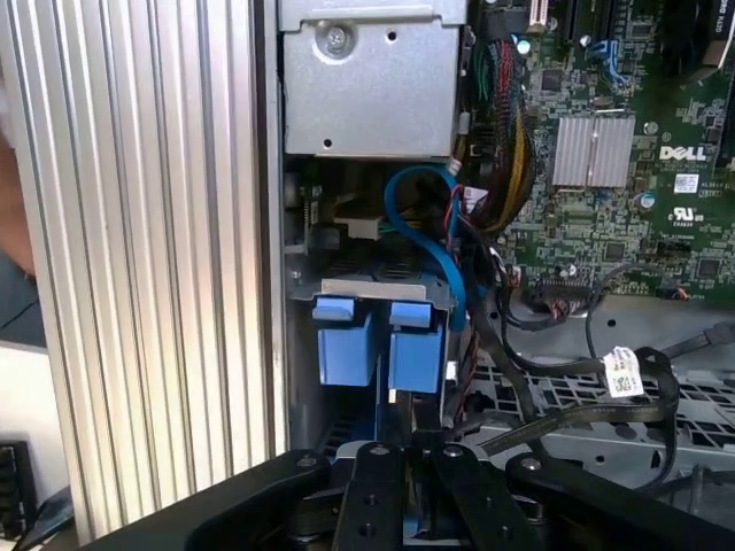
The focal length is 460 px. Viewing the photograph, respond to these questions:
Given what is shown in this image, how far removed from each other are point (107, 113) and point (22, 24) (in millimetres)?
92

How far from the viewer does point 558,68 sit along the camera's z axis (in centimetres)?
27.5

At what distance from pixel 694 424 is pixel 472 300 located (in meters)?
0.159

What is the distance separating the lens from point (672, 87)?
0.879 ft

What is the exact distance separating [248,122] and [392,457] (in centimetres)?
29.8

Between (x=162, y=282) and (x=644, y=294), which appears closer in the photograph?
(x=644, y=294)

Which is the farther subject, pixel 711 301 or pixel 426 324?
pixel 711 301

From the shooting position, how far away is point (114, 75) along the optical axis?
1.156 ft

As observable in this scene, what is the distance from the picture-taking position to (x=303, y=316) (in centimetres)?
21.7

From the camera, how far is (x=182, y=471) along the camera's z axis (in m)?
0.429

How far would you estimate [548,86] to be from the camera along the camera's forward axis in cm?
27.8

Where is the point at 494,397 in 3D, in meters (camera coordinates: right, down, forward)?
(0.080, 0.075, 0.289)

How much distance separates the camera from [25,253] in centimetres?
58.0

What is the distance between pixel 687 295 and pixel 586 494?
0.862ft

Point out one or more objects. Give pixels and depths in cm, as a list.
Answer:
- green motherboard (619, 137): 27.1 cm

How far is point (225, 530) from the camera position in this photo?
0.291ft

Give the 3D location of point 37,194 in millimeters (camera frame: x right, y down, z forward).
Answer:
(-285, -74, 386)

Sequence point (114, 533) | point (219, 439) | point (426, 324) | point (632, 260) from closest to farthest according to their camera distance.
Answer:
1. point (114, 533)
2. point (426, 324)
3. point (632, 260)
4. point (219, 439)
